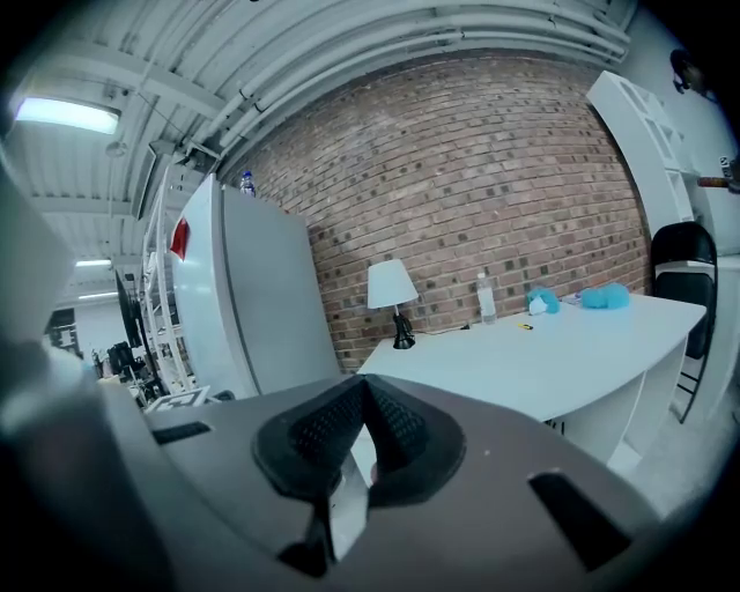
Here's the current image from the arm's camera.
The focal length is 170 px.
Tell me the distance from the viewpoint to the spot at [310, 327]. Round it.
Approximately 75 centimeters.
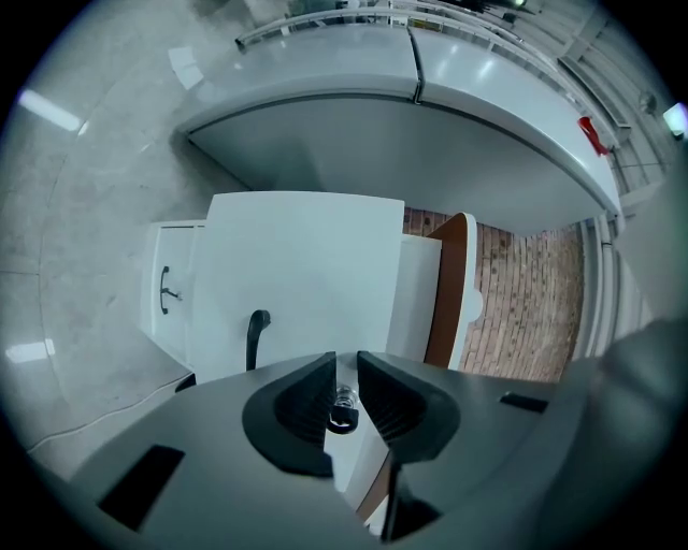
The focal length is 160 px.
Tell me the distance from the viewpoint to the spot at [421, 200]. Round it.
Approximately 58 centimeters.
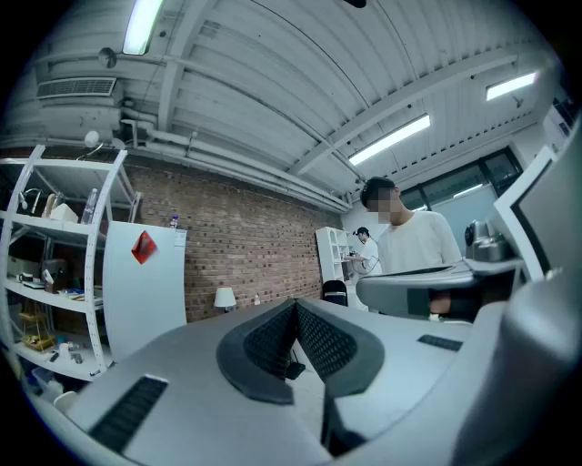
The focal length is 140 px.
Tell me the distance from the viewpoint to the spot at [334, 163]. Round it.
Approximately 218 centimeters.
